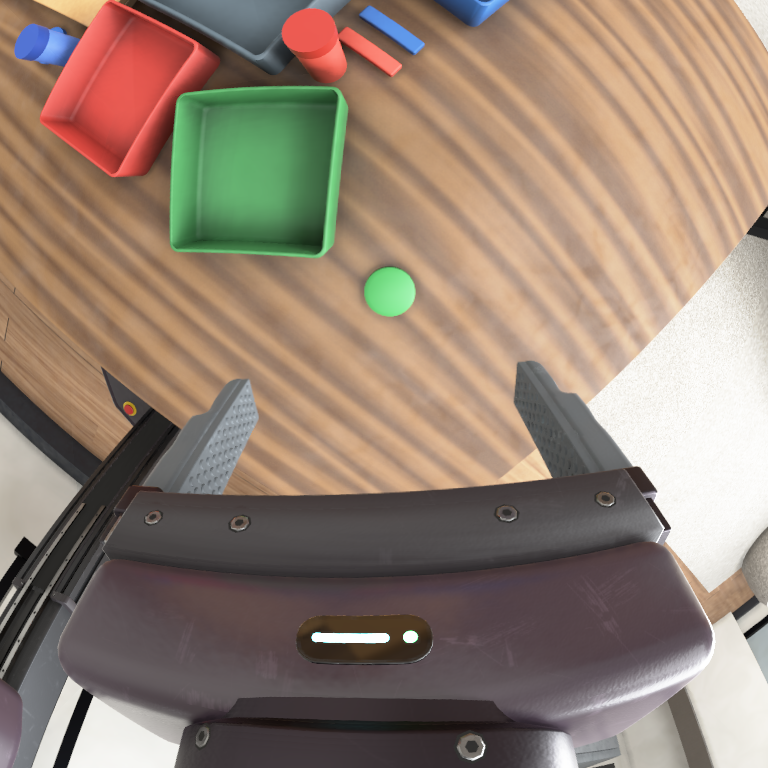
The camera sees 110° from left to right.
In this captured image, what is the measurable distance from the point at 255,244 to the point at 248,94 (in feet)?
0.412

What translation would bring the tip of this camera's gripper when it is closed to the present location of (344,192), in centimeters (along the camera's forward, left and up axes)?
(14.0, 3.2, 16.2)

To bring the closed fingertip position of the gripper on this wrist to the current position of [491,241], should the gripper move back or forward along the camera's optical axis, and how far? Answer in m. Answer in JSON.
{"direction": "forward", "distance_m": 0.157}

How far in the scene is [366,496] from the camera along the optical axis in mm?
76

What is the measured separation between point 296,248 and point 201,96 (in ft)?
0.495

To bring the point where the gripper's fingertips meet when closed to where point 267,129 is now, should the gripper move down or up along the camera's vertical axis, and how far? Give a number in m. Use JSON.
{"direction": "up", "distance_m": 0.213}

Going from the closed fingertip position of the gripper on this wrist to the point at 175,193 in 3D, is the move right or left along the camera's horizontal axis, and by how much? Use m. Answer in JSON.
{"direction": "left", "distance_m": 0.164}

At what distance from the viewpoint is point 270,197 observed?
0.988 feet

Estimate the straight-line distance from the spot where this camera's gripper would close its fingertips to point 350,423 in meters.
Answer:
0.248

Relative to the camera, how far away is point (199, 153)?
0.913 feet

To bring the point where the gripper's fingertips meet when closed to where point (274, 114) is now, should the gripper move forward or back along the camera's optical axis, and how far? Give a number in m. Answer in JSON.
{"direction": "forward", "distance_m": 0.104}

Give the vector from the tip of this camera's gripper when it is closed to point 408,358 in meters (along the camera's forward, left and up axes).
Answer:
(0.209, -0.023, 0.027)

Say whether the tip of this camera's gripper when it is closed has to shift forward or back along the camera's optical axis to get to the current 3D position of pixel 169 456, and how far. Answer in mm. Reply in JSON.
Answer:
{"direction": "back", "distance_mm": 52}

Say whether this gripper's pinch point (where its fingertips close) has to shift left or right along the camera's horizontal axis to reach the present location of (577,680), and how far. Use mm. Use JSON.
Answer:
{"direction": "right", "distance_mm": 26}

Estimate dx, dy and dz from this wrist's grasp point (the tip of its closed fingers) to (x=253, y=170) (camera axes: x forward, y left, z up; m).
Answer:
(0.126, 0.109, 0.182)

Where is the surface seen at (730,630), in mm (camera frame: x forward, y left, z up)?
(2214, -3265, -2323)

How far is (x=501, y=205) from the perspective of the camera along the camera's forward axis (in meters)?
0.306

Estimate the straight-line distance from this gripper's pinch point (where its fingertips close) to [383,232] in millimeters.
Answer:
203

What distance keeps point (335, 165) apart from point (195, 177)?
131mm

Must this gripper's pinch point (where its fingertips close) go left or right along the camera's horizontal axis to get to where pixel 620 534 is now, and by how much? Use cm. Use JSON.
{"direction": "right", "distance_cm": 4.3}
